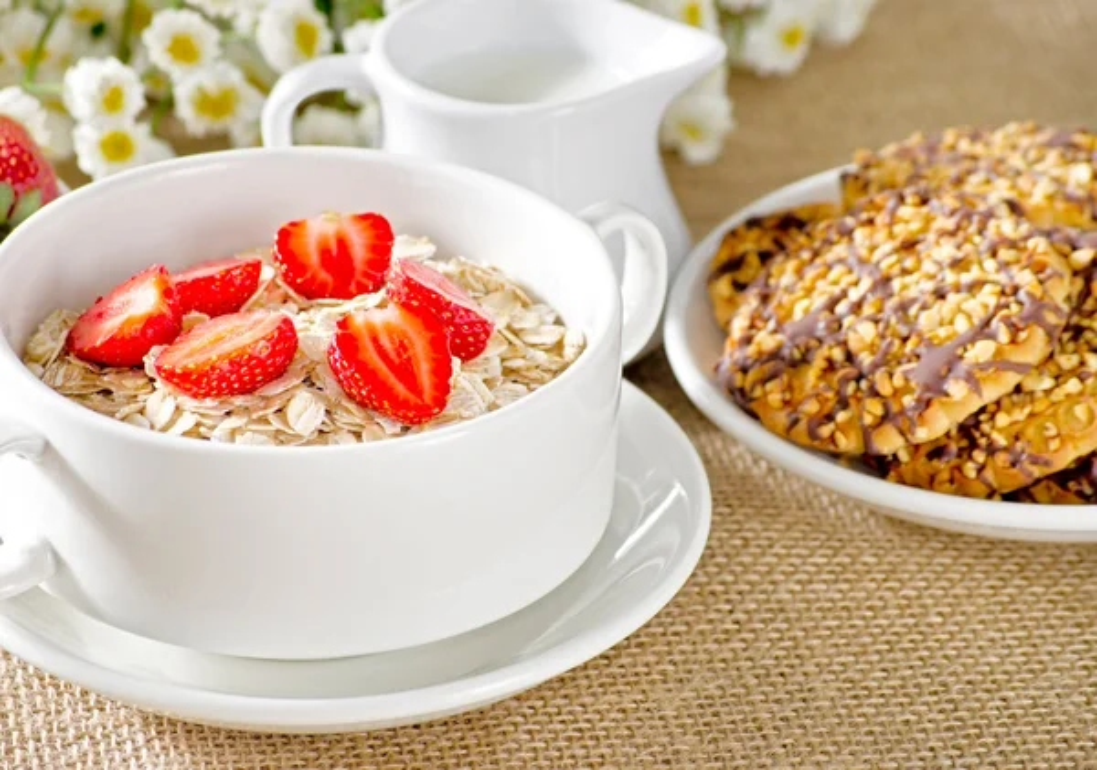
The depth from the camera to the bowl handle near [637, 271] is 0.494 m.
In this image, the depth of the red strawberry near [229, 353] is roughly 0.413 m.
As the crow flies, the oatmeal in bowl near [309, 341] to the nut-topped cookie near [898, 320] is 0.126 m.
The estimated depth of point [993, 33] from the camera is 0.702 m.
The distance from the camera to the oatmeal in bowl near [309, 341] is 0.426 m.
